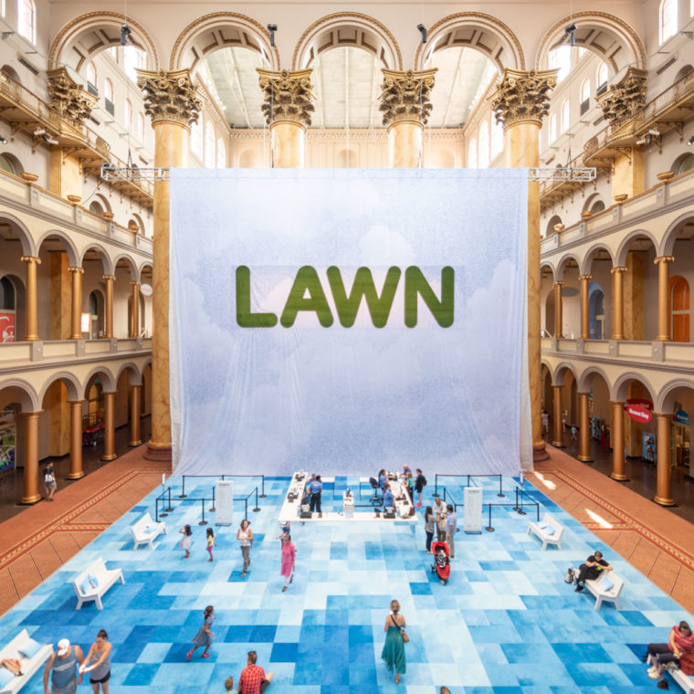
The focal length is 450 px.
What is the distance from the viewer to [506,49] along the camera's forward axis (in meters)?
18.0

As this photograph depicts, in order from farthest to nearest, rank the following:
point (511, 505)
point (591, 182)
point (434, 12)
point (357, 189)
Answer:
point (591, 182) > point (434, 12) > point (511, 505) > point (357, 189)

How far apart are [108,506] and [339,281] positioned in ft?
32.9

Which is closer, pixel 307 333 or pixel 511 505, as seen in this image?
pixel 307 333

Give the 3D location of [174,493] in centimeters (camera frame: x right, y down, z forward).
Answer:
(-575, 490, 1511)

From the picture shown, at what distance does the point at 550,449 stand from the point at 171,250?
59.1 feet

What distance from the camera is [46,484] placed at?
563 inches

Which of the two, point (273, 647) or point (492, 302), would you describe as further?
point (492, 302)

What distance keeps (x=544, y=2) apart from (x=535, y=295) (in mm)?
11370

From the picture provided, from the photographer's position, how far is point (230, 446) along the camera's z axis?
11.4 m

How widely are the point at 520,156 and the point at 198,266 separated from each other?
1372cm

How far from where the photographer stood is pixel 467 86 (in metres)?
28.9

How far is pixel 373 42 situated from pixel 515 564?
19.3 meters

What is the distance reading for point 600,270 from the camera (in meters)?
22.8

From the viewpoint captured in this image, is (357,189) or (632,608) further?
(357,189)

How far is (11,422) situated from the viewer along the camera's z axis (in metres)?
17.9

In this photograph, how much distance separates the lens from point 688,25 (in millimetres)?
16047

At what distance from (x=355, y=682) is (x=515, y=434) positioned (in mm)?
6717

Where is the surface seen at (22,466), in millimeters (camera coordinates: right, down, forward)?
(-13075, 4800, 18219)

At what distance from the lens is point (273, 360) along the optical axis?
11344 mm

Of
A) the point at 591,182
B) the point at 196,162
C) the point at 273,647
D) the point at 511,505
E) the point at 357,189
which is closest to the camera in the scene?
the point at 273,647

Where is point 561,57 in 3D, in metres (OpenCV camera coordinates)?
(11.15, -15.04, 23.55)

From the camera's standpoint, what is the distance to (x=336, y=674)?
7066mm
